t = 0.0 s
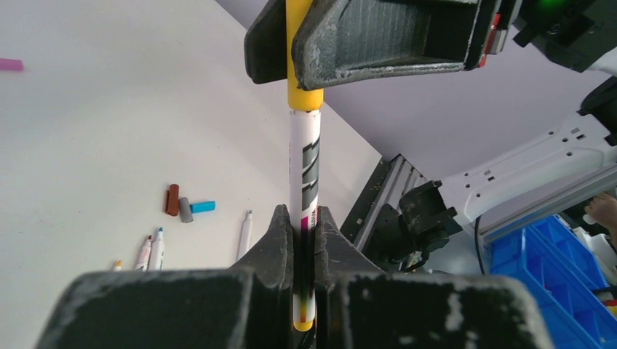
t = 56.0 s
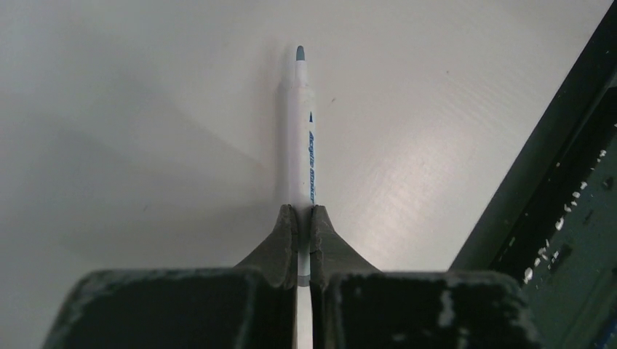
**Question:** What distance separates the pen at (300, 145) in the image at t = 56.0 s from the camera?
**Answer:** 152mm

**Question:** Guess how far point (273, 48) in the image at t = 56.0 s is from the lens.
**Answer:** 156mm

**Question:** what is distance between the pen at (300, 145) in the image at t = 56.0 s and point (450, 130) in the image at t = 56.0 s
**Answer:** 82mm

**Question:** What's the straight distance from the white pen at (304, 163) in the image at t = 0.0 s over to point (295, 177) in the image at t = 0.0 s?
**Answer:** 6mm

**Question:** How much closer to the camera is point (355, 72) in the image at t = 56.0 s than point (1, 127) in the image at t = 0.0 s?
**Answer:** 164mm

